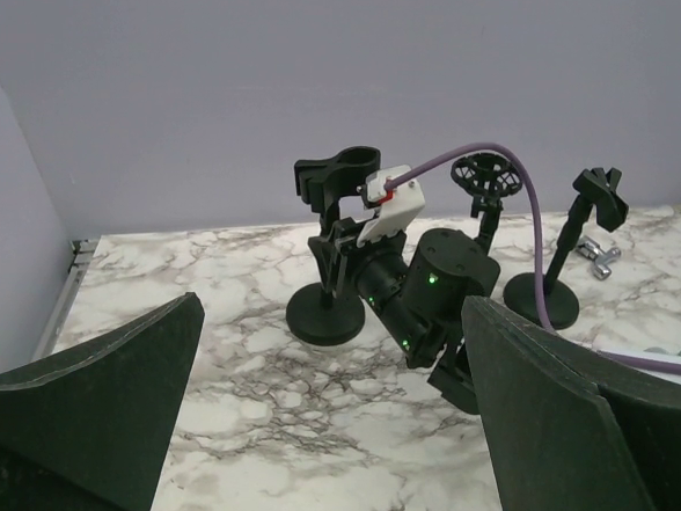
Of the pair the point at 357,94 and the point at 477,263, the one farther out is the point at 357,94.
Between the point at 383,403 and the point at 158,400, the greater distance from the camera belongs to the point at 383,403.
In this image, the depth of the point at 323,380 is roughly 0.554 m.
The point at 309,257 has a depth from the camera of 0.733 m.
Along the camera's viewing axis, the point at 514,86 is 0.705 m out.
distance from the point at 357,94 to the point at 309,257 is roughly 0.263 m
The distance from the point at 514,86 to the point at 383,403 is 0.525 m.
